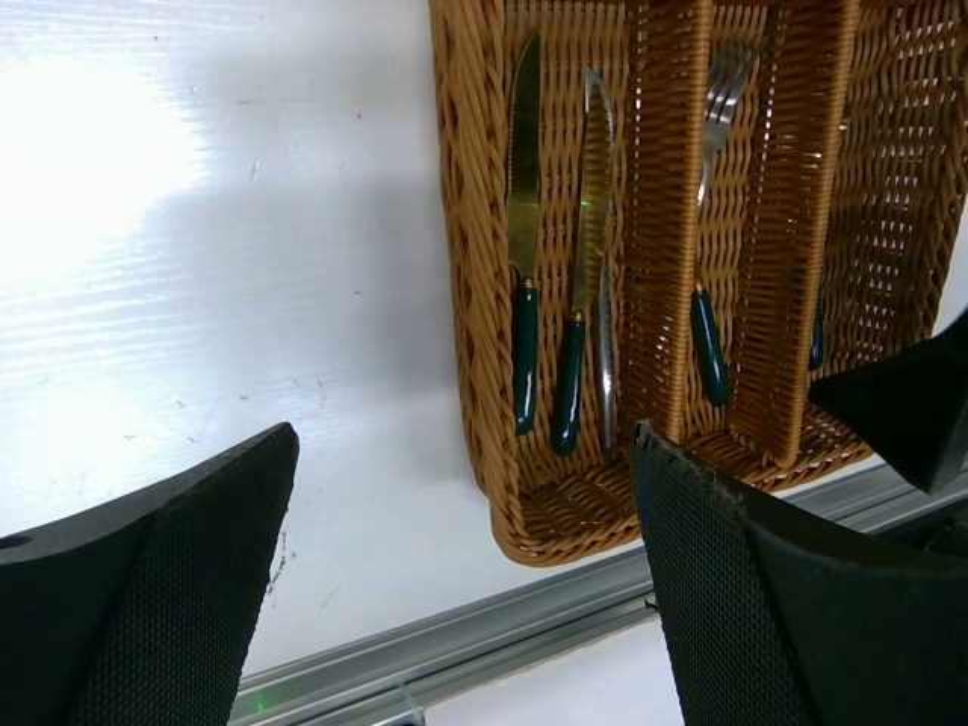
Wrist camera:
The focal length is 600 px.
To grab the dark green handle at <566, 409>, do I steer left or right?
Right
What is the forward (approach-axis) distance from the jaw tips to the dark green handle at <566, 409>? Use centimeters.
11.0 centimetres
